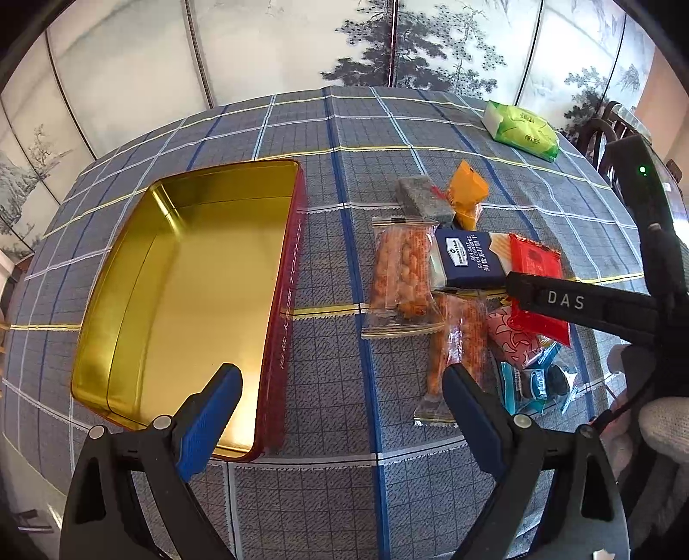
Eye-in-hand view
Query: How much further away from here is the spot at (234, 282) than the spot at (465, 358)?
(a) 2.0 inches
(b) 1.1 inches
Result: a
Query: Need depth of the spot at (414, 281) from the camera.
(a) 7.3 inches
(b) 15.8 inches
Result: a
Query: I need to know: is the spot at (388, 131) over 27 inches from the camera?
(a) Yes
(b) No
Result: b
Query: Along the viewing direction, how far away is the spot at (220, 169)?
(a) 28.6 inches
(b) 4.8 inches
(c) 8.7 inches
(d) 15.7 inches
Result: c
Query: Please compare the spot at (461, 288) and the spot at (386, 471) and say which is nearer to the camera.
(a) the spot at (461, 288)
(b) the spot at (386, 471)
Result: b
